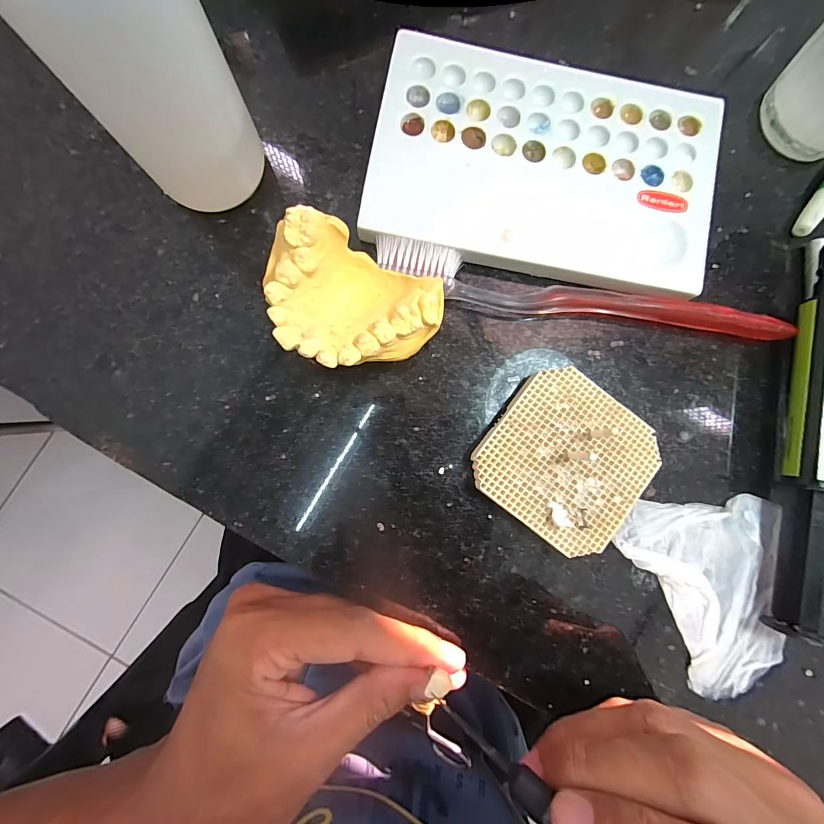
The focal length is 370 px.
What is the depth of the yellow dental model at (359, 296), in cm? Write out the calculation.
Endpoints: (262, 286), (443, 286)
True size: about 7.1 cm
Size in pixels = 443 - 262 = 181 px
Depth = focal length * true size / size in pixels = 370 * 7.1 / 181 = 14.5 cm
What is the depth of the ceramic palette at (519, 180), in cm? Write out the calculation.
Endpoints: (375, 131), (713, 205)
True size: about 15.7 cm
Size in pixels = sqrt((713 - 375)^2 + (205 - 131)^2) = 346 px
Depth = focal length * true size / size in pixels = 370 * 15.7 / 346 = 16.8 cm
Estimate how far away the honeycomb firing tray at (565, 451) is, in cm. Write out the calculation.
Endpoints: (502, 411), (631, 511)
True size: about 7.1 cm
Size in pixels = sqrt((631 - 502)^2 + (511 - 411)^2) = 163 px
Depth = focal length * true size / size in pixels = 370 * 7.1 / 163 = 16.1 cm
